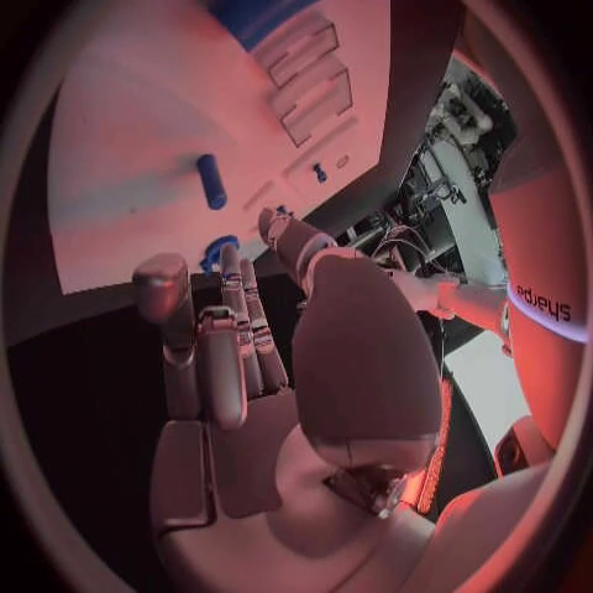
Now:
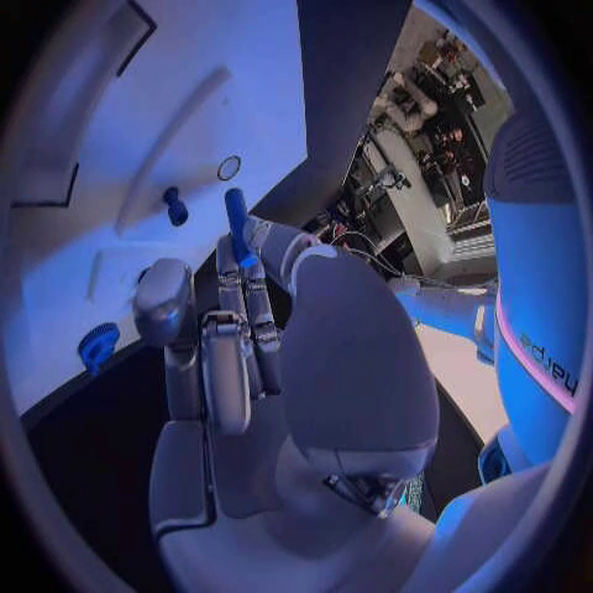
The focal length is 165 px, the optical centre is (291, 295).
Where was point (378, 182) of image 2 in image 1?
[432, 192]
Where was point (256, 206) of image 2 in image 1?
[342, 189]
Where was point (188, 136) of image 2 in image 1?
[334, 139]
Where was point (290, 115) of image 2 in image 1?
[375, 137]
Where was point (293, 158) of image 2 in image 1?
[370, 161]
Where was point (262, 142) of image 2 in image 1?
[358, 149]
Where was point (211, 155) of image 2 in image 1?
[338, 151]
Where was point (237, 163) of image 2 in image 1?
[345, 158]
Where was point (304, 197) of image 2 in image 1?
[370, 191]
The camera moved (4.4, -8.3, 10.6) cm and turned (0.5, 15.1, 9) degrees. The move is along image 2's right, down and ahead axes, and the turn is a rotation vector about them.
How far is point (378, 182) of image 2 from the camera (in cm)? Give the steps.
Match in image 1: (432, 192)
Lens distortion: too large to triangulate
Estimated depth ≈ 109.7 cm
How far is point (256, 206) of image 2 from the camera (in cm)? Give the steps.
Match in image 1: (342, 189)
Lens distortion: too large to triangulate
Estimated depth ≈ 22.4 cm
